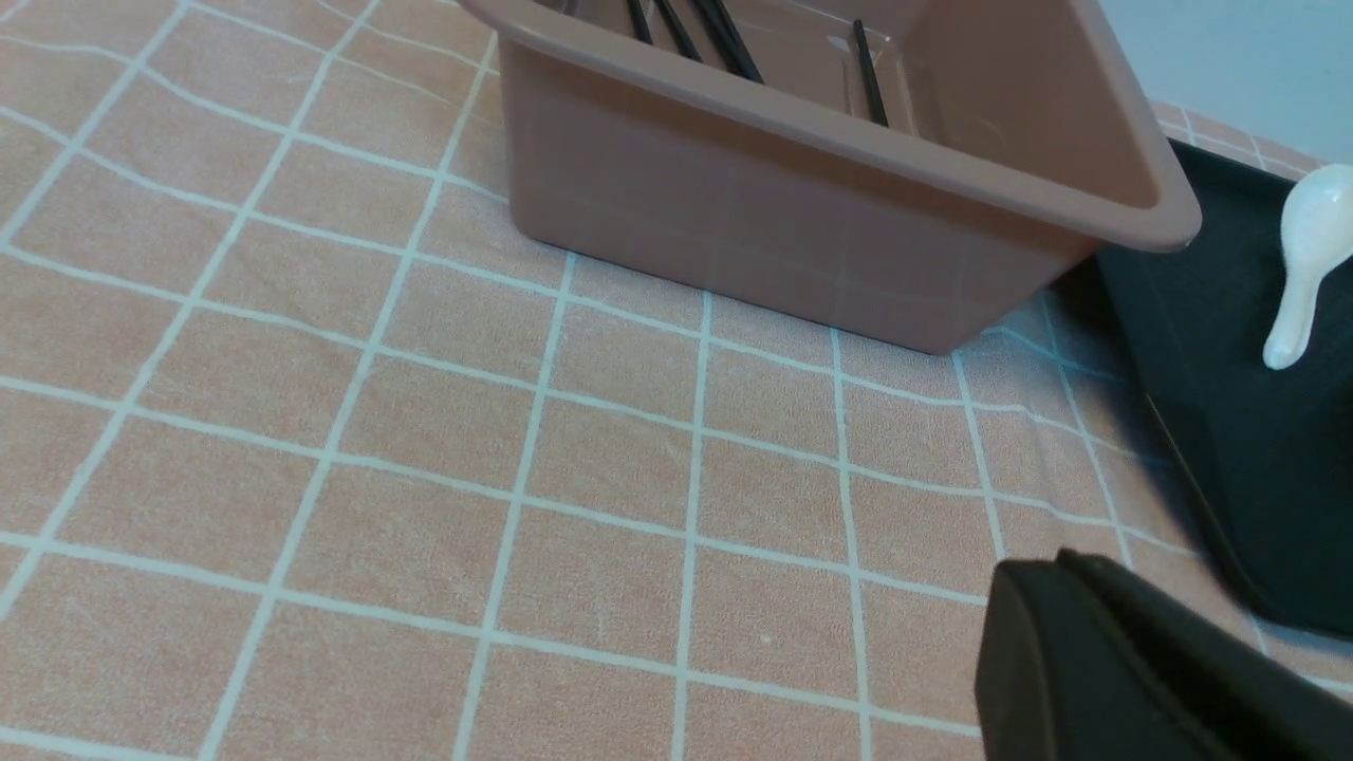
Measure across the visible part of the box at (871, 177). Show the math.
Real span: about 20.4 cm
Opposite edges: (507, 177), (1185, 177)
Span in the image = 1185 - 507 = 678 px
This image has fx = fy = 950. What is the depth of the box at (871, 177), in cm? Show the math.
Depth = focal length * real span / span in the image = 950 * 20.4 / 678 = 28.6 cm
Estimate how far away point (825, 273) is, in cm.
30.1
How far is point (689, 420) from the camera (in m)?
0.28
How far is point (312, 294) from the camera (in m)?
0.27
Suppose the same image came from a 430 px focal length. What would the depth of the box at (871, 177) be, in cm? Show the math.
Depth = focal length * real span / span in the image = 430 * 20.4 / 678 = 12.9 cm
